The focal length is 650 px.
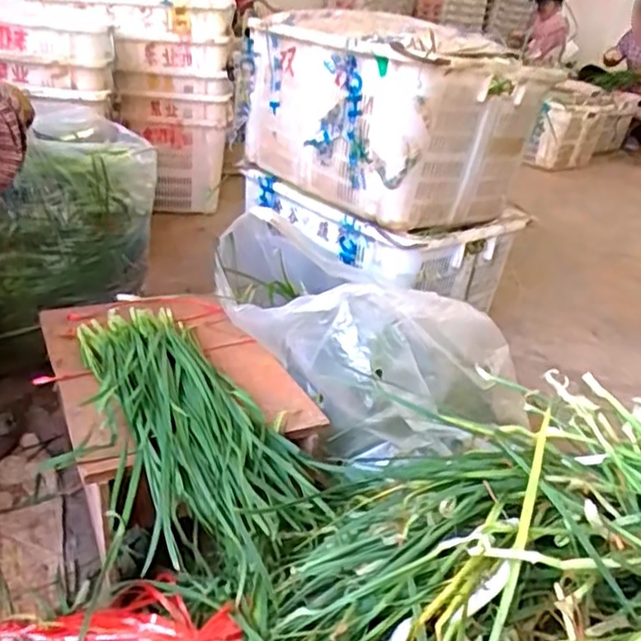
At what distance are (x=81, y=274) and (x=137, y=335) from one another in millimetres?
353

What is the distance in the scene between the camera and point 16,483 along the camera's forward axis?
1.100m

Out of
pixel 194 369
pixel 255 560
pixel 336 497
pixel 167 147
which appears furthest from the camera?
pixel 167 147

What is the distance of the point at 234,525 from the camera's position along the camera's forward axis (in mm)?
743

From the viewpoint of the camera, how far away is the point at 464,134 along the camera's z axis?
1.338 meters

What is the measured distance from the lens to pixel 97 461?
77.4 centimetres

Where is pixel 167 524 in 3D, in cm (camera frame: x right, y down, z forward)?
(-17.4, 23.1, 73.0)

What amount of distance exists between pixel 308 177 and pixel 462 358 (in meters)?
0.678

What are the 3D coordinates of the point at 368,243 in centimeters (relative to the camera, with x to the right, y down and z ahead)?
(10.7, -17.2, 145.8)

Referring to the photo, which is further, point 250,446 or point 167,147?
point 167,147

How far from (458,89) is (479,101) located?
81 millimetres

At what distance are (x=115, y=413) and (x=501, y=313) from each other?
1336 millimetres

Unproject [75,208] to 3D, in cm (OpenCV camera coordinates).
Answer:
(-44.9, -20.5, 117.7)

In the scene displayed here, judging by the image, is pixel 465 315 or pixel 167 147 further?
pixel 167 147

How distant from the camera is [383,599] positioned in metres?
0.636

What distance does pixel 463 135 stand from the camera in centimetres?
134.1

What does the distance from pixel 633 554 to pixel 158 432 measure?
0.535 meters

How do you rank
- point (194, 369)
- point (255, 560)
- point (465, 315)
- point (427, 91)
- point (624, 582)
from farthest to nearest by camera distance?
point (427, 91)
point (465, 315)
point (194, 369)
point (255, 560)
point (624, 582)

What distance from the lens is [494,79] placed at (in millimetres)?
1317

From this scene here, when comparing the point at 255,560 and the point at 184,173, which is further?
the point at 184,173

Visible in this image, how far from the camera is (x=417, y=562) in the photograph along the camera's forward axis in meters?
0.645

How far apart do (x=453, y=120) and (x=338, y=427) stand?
26.71 inches

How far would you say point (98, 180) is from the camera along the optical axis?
1.196 metres
